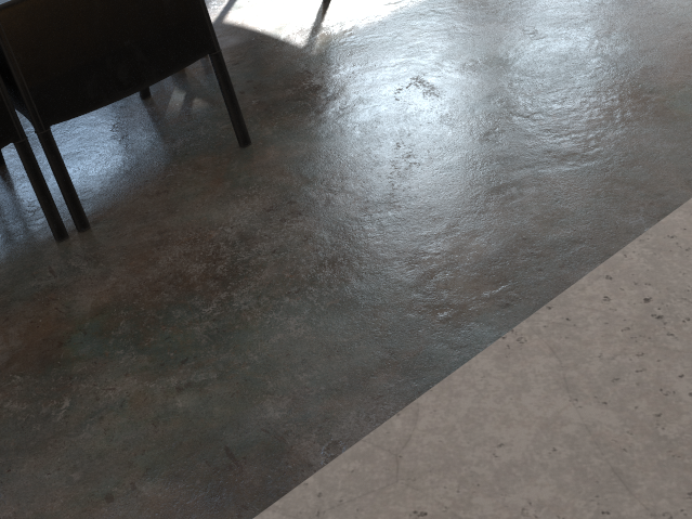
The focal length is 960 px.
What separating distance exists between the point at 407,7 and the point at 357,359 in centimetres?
231

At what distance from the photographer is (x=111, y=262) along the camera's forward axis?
113 inches

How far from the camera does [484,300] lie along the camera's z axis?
96.8 inches

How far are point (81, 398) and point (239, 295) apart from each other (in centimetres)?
51

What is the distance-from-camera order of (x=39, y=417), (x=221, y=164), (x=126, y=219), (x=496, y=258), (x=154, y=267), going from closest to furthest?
(x=39, y=417), (x=496, y=258), (x=154, y=267), (x=126, y=219), (x=221, y=164)

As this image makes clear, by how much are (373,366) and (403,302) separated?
0.25 metres

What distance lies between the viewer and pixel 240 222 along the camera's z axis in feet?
9.64

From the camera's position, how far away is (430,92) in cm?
347

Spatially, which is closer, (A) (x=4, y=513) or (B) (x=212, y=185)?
(A) (x=4, y=513)

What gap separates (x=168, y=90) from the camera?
3.86m

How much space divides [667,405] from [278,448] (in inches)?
56.6

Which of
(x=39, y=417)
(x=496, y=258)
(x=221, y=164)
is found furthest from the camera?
(x=221, y=164)

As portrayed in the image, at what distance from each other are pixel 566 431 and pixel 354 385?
1.50m

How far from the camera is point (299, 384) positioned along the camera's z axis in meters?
2.30

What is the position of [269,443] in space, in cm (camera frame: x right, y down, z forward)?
(-17, 41, 216)

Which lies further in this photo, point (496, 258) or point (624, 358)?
point (496, 258)

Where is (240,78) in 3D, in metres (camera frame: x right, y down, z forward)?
(-0.43, -0.73, 3.85)

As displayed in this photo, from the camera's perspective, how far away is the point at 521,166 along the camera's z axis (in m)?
2.96

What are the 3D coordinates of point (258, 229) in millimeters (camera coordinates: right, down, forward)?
(-266, -92, 2892)

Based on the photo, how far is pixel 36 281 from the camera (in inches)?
112

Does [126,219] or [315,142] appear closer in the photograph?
[126,219]

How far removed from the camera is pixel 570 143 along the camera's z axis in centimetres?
303

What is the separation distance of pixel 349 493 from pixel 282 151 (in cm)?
259
